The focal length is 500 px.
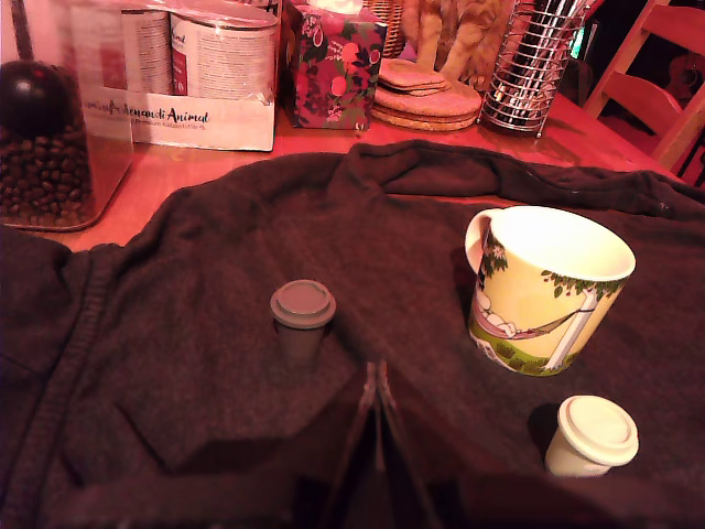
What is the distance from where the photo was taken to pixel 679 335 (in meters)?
0.320

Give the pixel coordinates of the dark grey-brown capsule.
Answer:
(301, 317)

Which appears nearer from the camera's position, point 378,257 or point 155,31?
point 378,257

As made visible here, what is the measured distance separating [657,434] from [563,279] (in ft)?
0.357

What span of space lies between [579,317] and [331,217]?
18.4 centimetres

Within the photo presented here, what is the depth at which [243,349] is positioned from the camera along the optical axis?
25.9 cm

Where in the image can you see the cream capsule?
[593,434]

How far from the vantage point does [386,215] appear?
378 mm

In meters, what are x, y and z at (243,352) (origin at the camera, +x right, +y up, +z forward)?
(-0.058, -0.043, 0.259)

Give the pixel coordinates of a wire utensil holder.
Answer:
[533, 67]

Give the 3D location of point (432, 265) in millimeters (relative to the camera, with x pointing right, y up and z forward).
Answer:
(53, 3, 342)

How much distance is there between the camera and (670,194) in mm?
461

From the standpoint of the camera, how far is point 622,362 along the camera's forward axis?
0.297 meters

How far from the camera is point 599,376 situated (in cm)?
28.5

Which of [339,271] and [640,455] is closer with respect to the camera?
[640,455]

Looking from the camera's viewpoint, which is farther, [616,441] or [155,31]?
[155,31]

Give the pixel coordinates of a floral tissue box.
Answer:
(332, 67)

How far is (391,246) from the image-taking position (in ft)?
1.149

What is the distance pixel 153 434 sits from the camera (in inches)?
8.46

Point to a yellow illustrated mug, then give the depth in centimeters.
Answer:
[546,289], 23.4 centimeters

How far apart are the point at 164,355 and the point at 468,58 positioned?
557 millimetres

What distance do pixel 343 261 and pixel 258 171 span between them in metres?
0.110
